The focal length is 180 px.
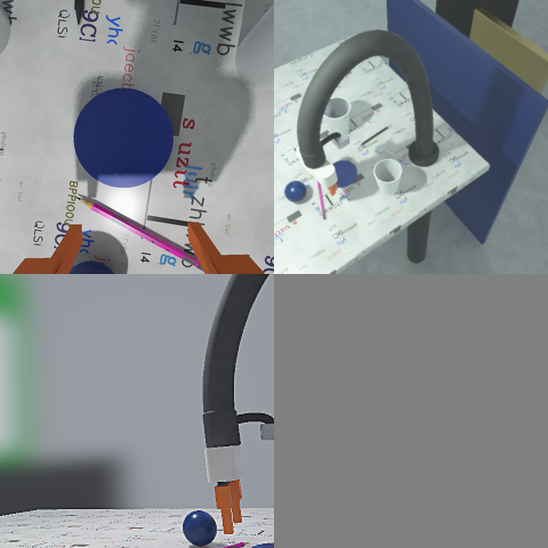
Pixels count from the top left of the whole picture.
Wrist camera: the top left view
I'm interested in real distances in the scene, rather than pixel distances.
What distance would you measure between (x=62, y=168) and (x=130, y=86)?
9.5 centimetres

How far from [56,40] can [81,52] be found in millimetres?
25

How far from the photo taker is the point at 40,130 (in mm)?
157

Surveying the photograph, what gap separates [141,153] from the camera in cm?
15.4

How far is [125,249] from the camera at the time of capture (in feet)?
0.534

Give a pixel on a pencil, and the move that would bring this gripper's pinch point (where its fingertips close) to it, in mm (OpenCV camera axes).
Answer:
(142, 233), offset (6, 17, 29)

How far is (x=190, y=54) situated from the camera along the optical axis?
0.504 ft

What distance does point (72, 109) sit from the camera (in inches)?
6.15

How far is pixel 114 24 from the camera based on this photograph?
152 mm

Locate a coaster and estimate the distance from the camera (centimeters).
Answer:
[123, 137], 15.3 centimeters

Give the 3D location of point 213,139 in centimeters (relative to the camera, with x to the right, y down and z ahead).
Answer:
(6.6, 0.2, 15.7)

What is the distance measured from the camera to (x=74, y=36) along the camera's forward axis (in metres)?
0.153

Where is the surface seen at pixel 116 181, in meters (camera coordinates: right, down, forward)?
(-0.019, 0.040, 0.155)

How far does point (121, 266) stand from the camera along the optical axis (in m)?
0.163

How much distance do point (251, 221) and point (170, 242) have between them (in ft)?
0.242

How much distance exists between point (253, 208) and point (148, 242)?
0.099 m
